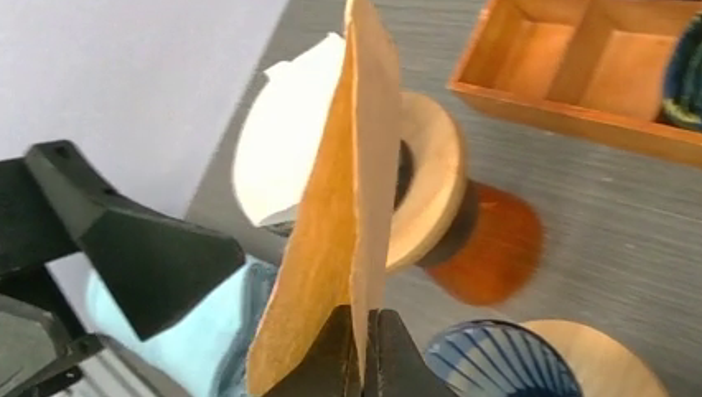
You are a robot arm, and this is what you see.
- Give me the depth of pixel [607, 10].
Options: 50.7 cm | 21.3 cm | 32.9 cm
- 50.7 cm
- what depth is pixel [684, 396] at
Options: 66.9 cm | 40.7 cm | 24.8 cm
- 40.7 cm
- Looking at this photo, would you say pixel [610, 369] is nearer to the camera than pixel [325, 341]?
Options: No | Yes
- No
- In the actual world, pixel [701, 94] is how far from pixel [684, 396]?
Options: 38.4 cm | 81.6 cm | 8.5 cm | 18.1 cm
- 18.1 cm
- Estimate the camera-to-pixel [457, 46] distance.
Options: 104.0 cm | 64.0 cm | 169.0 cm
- 64.0 cm
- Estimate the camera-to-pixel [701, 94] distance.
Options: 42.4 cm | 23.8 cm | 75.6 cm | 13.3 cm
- 42.4 cm
